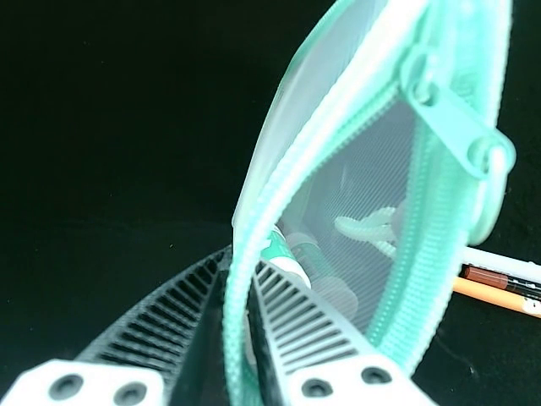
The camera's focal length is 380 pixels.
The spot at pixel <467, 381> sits 0.253 m from the camera.
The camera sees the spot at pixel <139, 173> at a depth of 0.269 m.
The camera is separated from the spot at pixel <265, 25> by 0.266 m.
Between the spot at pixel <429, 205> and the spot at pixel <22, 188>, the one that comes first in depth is the spot at pixel <429, 205>.
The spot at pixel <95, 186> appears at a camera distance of 0.270 m.
